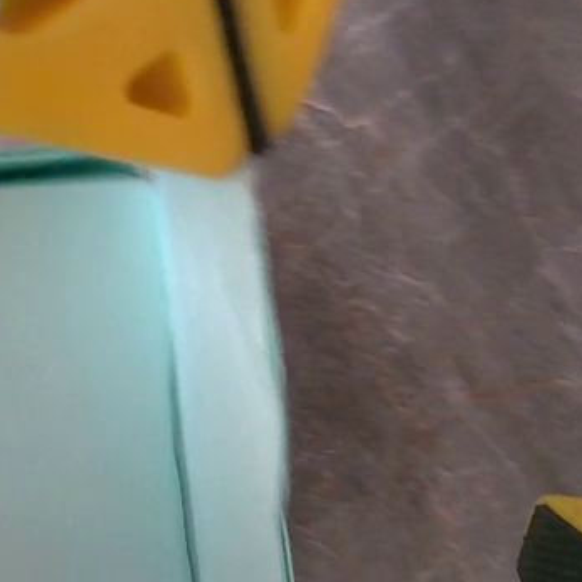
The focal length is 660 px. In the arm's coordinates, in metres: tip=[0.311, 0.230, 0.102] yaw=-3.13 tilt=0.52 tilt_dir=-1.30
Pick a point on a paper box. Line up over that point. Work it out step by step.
Paper box: pixel (36, 438)
Spot straight below the gripper: (241, 424)
Offset right in the picture: about -0.022 m
Offset up in the picture: about 0.012 m (measured parallel to the ground, though from here the point appears below the landing spot)
Picture right, in the arm's axes = (cos(yaw), sin(yaw)) = (cos(-3.13), sin(-3.13)) = (-1.000, -0.012)
Picture up, in the arm's axes = (-sin(yaw), cos(yaw)) = (0.012, -1.000)
Move = offset right * picture right + offset up * picture up = -0.022 * (-1.000, -0.012) + 0.012 * (0.012, -1.000) = (0.022, -0.012) m
Goal = tip + move = (0.311, 0.230) + (0.022, -0.012) = (0.333, 0.218) m
Distance to move = sqrt(0.022^2 + (-0.012)^2) = 0.025 m
Already lined up (within 0.02 m)? 0.025 >= 0.02, so no
